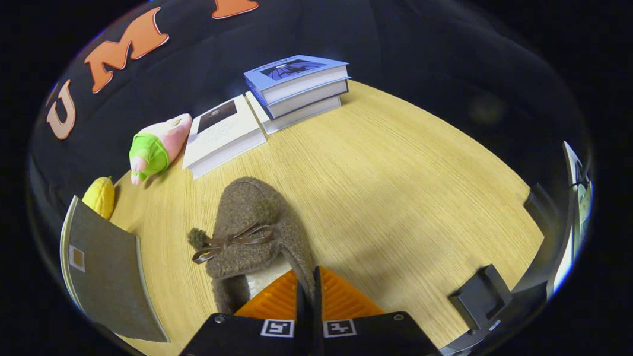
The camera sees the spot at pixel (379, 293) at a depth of 5.5 inches.
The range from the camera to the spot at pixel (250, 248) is 5.0 inches.
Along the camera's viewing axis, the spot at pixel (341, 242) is 7.3 inches out.
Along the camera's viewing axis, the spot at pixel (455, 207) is 7.1 inches out.
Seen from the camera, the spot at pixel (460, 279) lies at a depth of 4.9 inches.
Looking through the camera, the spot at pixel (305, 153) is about 11.6 inches away.
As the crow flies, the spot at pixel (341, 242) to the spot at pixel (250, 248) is 3.8 inches.
